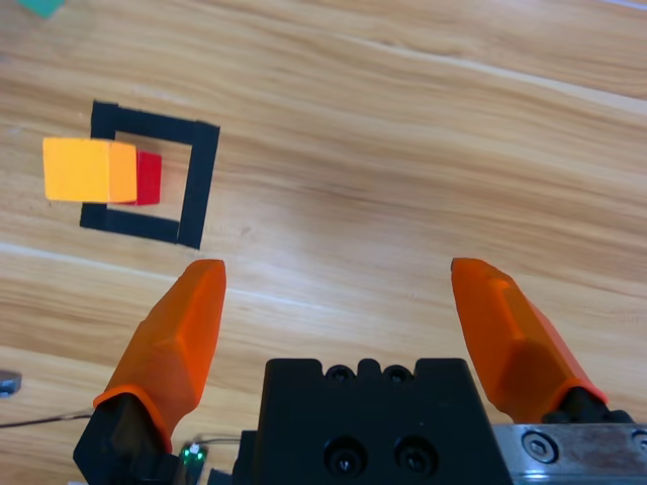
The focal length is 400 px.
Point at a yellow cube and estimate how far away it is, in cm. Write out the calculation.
Location: (86, 169)
Edges: (89, 201), (91, 138)
Size in the image = √((91 - 89)² + (201 - 138)²) = 63 px
Actual size ≈ 3.8 cm
Distance from the camera = focal length · actual size / size in the image = 400 · 3.8 / 63 = 24.1 cm
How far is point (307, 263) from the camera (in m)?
0.335
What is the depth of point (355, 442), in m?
0.065
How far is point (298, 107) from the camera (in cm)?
31.5
